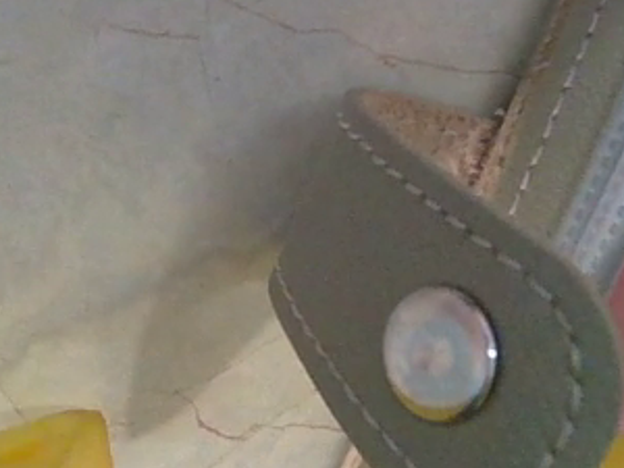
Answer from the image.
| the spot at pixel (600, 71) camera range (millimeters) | 84 |
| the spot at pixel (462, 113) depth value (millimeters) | 88 |
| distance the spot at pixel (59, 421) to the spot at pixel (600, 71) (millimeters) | 67 |
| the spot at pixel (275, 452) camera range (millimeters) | 103 |
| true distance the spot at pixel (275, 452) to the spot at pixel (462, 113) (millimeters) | 47 |
